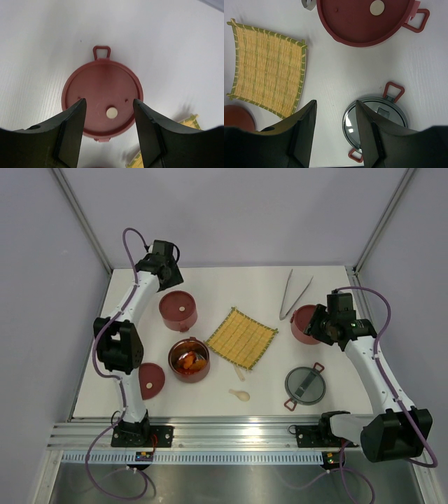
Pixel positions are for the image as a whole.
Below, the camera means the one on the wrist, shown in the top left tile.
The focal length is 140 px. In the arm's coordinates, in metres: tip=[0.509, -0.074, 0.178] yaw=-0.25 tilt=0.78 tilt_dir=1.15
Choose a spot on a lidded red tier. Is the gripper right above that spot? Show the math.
Lidded red tier: pixel (101, 82)
Going straight down, the gripper lands at: (102, 89)
Gap right in the image: about -0.002 m
Gap up in the image: about 0.013 m
Image right, in the arm's axes = (cos(yaw), sin(yaw)) = (cos(-0.25), sin(-0.25)) = (0.969, -0.247)
Image up, in the arm's axes = (-sin(yaw), cos(yaw)) = (0.247, 0.969)
Move = gap right * image right + gap up * image up = -0.002 * (0.969, -0.247) + 0.013 * (0.247, 0.969) = (0.001, 0.013) m
New position = tip + move = (0.509, -0.074) + (0.001, 0.013) = (0.510, -0.061) m
Distance to move = sqrt(0.001^2 + 0.013^2) = 0.013 m
Lined up (within 0.02 m)? 0.013 < 0.02, so yes
